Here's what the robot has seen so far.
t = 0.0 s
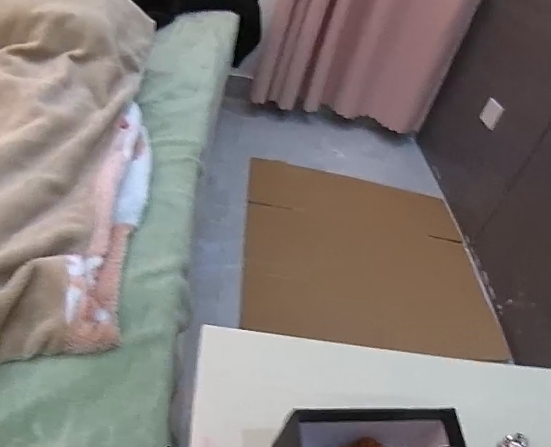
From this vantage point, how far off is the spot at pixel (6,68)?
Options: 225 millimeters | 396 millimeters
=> 396 millimeters
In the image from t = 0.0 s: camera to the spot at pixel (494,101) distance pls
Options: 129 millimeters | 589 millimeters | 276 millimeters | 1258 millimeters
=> 1258 millimeters
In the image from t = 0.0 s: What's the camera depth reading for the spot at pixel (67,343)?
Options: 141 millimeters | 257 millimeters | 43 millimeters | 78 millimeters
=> 257 millimeters
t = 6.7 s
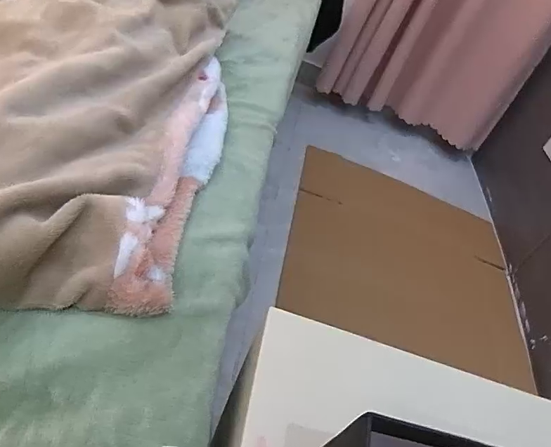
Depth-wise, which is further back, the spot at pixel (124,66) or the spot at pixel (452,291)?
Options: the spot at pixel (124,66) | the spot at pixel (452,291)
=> the spot at pixel (452,291)
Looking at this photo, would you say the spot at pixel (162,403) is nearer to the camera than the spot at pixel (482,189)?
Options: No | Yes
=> Yes
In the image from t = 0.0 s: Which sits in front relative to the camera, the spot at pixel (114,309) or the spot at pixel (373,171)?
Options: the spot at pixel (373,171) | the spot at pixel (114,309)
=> the spot at pixel (114,309)
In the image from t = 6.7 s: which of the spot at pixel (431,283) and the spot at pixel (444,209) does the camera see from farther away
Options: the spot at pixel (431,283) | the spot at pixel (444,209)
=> the spot at pixel (444,209)
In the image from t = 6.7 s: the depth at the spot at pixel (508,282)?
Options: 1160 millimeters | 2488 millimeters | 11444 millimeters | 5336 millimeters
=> 1160 millimeters
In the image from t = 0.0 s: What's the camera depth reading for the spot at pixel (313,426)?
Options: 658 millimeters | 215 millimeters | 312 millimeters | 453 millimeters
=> 215 millimeters
